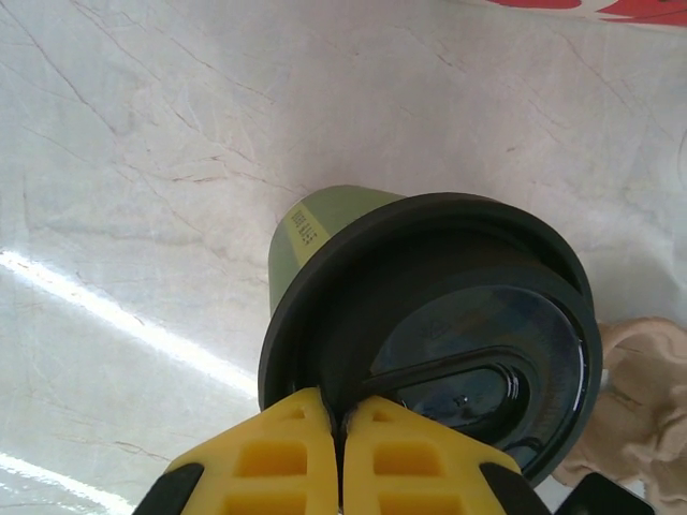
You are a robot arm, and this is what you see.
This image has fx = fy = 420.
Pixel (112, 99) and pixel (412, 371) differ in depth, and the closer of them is pixel (412, 371).
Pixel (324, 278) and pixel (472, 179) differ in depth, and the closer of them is pixel (324, 278).
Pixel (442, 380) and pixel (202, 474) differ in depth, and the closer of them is pixel (202, 474).
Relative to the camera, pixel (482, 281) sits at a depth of 7.8cm.
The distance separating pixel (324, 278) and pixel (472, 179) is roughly 14.5cm.
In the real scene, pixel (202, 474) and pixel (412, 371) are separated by 4.2cm, point to point.
